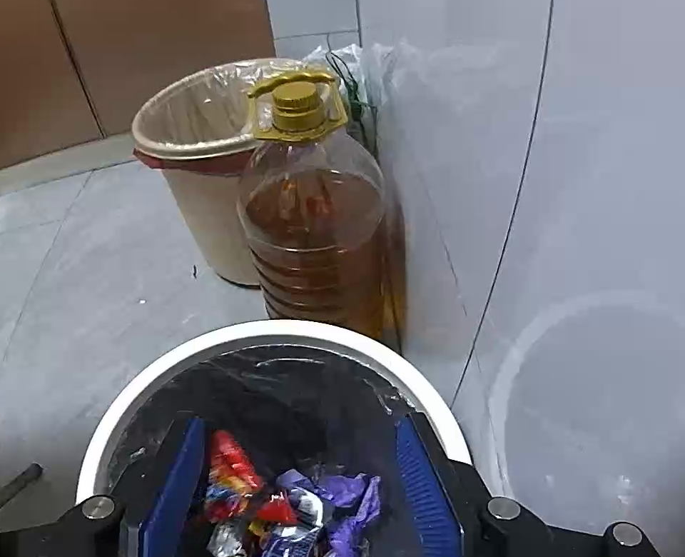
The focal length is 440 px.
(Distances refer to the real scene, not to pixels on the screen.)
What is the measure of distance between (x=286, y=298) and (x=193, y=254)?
330 millimetres

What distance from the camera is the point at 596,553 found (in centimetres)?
6.2

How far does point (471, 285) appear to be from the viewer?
0.803 feet

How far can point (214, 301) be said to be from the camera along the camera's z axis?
665mm

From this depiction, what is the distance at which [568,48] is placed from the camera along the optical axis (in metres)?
0.105

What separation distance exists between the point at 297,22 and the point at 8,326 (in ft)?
2.458

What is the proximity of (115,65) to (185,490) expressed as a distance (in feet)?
3.199

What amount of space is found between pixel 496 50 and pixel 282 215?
1.029ft

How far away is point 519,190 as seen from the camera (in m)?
0.164

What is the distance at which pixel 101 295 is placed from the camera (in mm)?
688

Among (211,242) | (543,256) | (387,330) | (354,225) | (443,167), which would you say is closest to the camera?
(543,256)

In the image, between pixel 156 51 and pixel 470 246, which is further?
pixel 156 51

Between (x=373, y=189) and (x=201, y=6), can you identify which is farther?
(x=201, y=6)

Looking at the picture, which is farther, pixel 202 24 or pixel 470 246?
pixel 202 24

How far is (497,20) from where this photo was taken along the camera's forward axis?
14.8 cm

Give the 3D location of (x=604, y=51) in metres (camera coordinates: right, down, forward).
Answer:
(0.069, -0.059, 0.089)

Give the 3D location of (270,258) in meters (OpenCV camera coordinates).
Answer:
(-0.073, -0.020, 0.445)

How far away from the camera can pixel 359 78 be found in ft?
2.034

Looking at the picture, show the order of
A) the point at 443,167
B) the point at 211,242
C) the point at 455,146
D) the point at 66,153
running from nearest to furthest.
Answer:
1. the point at 455,146
2. the point at 443,167
3. the point at 211,242
4. the point at 66,153

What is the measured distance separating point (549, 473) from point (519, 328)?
62mm

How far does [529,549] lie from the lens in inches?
2.38

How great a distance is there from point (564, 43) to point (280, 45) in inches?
25.75

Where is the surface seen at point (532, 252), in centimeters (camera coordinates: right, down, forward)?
(7.3, -1.1, 15.8)
